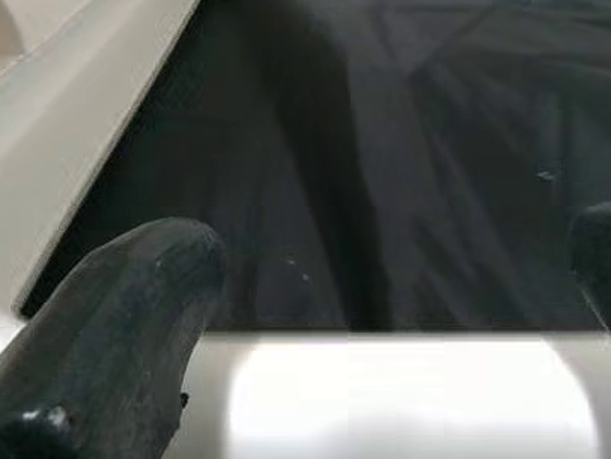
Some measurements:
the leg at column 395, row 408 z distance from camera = 11.0 centimetres
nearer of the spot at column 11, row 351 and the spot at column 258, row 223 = the spot at column 11, row 351
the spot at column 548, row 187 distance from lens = 27.4 centimetres
